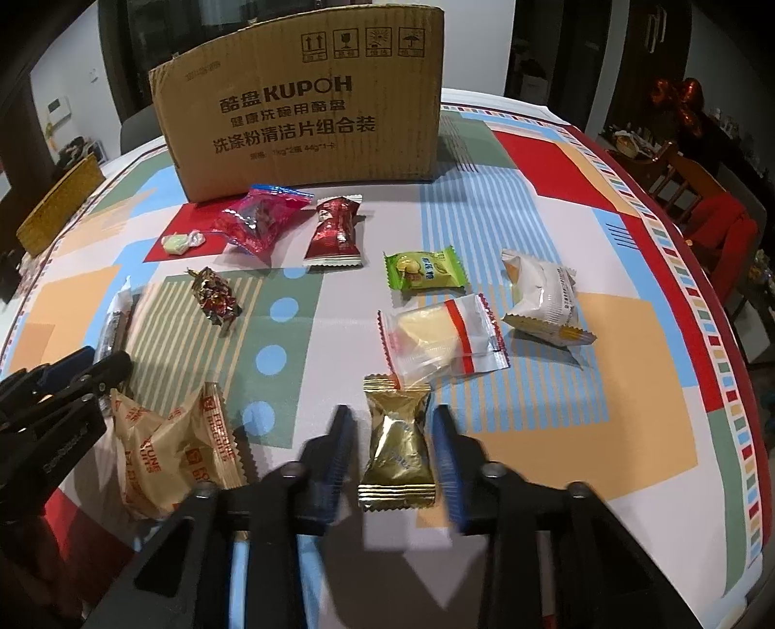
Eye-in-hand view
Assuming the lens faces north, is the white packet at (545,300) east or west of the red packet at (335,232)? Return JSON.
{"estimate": "east"}
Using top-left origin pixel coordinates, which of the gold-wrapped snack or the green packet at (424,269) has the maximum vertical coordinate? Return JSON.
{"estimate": "the gold-wrapped snack"}
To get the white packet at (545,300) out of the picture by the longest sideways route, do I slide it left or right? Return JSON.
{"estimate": "left"}
